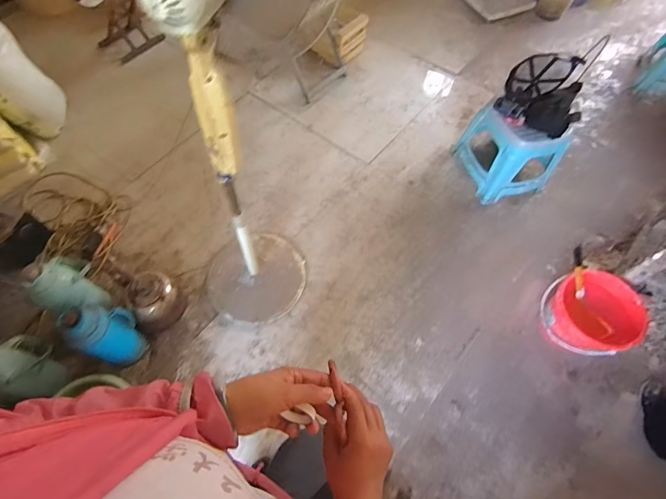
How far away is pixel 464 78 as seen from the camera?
7.251 feet

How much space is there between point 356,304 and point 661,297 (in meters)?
1.121

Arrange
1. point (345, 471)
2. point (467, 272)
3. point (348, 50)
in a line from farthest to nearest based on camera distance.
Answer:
point (348, 50) > point (467, 272) > point (345, 471)

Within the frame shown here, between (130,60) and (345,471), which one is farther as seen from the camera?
(130,60)

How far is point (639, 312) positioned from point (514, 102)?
856mm

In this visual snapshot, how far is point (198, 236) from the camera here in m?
1.636

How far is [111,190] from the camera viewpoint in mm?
1725

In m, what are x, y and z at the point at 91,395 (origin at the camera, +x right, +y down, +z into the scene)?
(-0.246, 0.149, 0.363)

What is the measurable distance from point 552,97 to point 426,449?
52.89 inches

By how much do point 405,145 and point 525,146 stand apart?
55.7 centimetres

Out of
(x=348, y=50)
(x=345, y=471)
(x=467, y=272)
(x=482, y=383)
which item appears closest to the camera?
(x=345, y=471)

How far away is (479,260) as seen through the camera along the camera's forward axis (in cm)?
165.2

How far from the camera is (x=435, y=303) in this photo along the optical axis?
1.560 m

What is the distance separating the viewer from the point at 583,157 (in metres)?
2.038

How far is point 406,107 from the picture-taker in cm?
213.5

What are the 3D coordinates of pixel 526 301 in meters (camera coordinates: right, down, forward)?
(0.744, 0.203, 1.564)

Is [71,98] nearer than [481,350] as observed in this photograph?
No

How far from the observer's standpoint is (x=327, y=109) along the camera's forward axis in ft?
6.775

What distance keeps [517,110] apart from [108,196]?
5.931 ft

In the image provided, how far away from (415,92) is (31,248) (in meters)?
2.114

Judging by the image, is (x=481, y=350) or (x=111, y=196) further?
(x=111, y=196)

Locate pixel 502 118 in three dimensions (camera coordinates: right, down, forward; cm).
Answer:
(66.1, -52.2, 158.4)

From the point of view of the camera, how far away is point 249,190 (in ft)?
5.725
